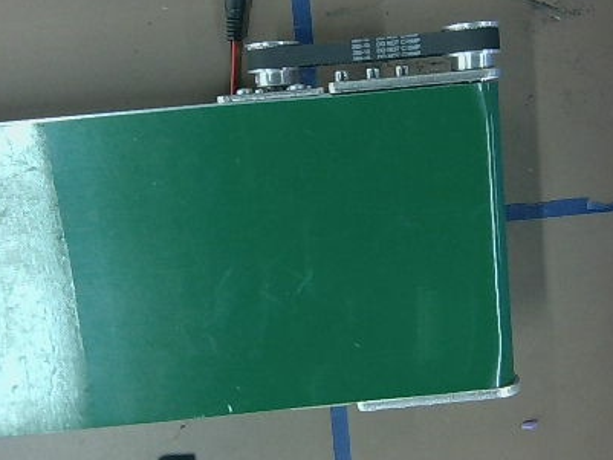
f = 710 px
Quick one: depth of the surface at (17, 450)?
43.6 cm.
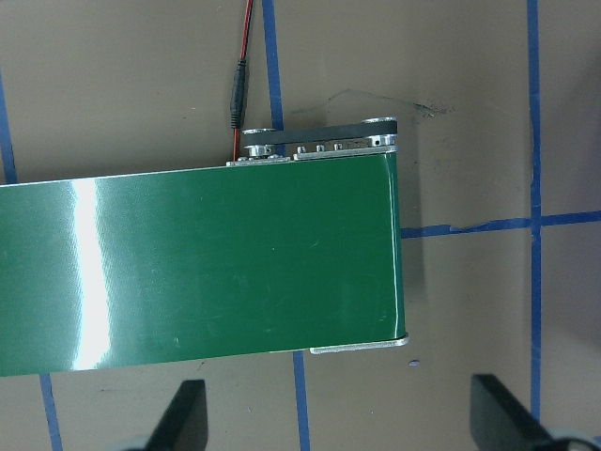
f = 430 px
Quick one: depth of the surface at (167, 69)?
38.3 cm.
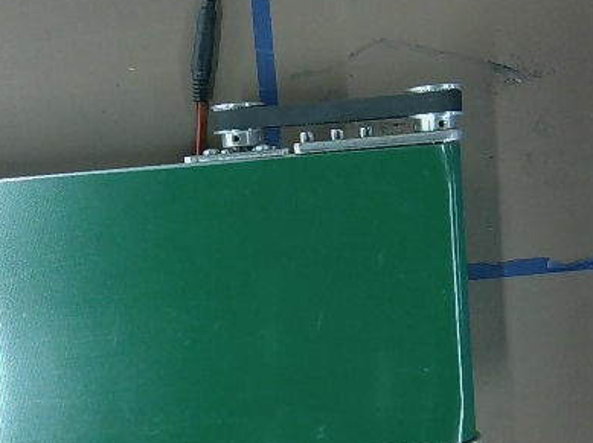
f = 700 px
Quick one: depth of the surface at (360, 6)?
39.6 cm.
